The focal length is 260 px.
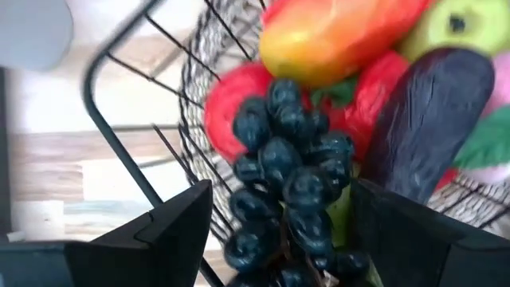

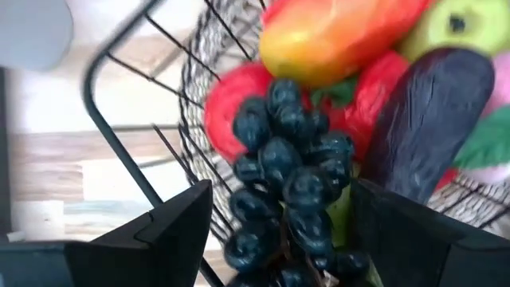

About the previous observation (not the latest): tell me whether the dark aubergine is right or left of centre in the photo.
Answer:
Right.
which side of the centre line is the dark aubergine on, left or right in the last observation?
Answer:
Right.
